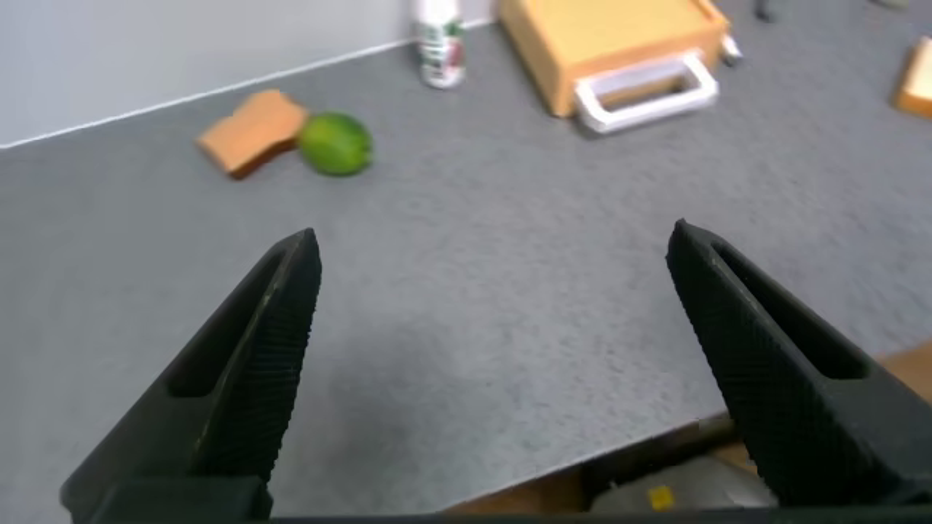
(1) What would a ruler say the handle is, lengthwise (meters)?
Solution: 0.152 m
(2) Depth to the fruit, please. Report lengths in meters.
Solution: 0.493 m
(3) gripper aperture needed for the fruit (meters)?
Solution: 0.078 m
